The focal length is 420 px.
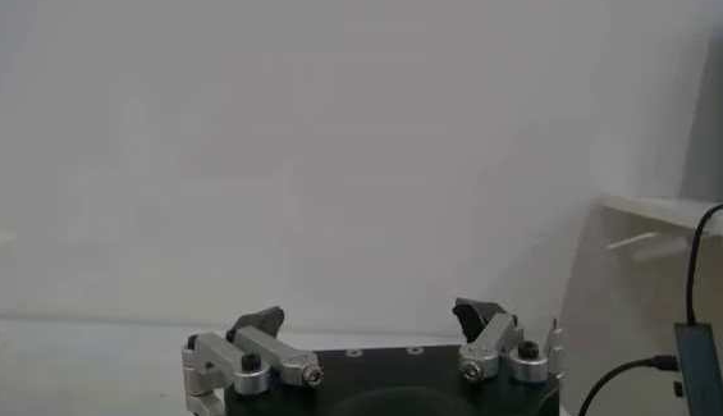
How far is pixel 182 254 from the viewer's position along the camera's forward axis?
0.548 m

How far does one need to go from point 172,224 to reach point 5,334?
0.237 metres

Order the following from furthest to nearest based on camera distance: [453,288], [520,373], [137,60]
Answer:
1. [453,288]
2. [137,60]
3. [520,373]

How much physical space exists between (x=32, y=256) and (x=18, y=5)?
308 mm

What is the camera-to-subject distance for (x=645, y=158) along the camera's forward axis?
54.8 cm

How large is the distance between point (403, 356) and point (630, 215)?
0.471m

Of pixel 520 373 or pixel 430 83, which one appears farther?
pixel 430 83

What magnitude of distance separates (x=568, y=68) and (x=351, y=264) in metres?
0.367

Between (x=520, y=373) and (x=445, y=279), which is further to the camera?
(x=445, y=279)

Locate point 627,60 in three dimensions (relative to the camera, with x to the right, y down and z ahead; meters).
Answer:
(0.328, -0.181, 0.528)

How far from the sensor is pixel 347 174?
53.9 cm

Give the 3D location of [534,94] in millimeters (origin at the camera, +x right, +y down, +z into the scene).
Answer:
(214, -141, 530)

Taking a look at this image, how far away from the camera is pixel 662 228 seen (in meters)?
0.481

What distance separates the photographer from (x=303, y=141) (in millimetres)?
529

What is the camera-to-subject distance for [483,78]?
524mm

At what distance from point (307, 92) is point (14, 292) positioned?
469 mm

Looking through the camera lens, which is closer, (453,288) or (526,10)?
(526,10)

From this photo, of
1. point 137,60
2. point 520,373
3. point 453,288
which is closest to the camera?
point 520,373

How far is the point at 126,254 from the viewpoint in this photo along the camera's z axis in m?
0.544

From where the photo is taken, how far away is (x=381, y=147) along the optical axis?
1.754 ft

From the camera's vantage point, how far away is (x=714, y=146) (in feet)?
1.804

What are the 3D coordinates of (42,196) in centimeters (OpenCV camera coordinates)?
(-40.9, -1.5, 52.2)

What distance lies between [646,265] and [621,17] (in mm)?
300
